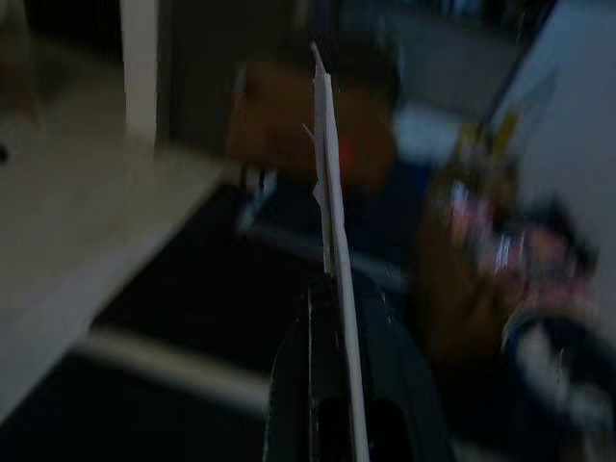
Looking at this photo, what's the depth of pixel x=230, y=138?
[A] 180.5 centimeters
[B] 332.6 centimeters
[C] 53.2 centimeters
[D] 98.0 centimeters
[D] 98.0 centimeters
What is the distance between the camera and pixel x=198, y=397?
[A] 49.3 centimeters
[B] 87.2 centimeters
[B] 87.2 centimeters
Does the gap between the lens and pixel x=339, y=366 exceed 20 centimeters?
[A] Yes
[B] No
[B] No
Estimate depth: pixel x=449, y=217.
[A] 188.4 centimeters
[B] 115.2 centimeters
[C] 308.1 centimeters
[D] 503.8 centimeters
[B] 115.2 centimeters
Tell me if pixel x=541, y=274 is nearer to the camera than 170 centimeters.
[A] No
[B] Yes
[B] Yes
